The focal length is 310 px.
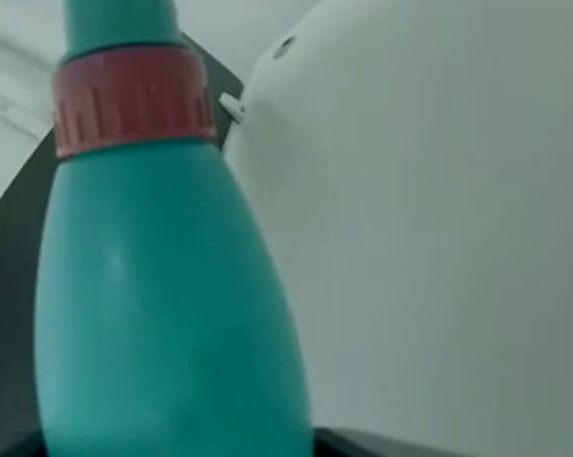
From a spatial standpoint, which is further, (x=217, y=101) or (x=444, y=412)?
(x=217, y=101)

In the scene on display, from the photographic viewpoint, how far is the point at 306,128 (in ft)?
1.306

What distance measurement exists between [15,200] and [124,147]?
12.09 inches

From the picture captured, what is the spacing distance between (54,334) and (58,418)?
1.9 centimetres

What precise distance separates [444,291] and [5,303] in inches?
13.82

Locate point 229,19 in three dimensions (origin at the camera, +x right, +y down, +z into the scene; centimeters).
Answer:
(-10.1, -50.1, 68.9)

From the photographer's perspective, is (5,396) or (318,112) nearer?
(5,396)

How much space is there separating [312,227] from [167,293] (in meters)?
0.247

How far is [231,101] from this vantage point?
58.2 cm

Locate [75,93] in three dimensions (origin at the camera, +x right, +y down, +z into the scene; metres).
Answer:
(-0.038, -0.028, 0.050)

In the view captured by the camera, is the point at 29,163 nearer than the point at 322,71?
Yes

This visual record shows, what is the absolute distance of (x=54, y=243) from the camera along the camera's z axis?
1.90 inches

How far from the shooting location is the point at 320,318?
0.225 m

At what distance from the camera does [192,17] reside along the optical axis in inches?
26.53

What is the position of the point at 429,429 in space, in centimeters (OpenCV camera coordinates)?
(7.8, 9.5, 14.2)

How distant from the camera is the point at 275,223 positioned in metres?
0.331

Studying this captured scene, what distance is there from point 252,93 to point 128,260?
648 mm

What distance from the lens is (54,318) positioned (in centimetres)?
4.6

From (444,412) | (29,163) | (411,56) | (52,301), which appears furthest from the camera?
(411,56)

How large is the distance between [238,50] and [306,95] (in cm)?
42.9

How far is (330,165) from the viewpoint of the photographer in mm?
326

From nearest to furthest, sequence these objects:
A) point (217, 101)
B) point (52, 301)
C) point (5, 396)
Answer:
point (52, 301), point (5, 396), point (217, 101)

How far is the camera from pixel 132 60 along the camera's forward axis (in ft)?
0.169
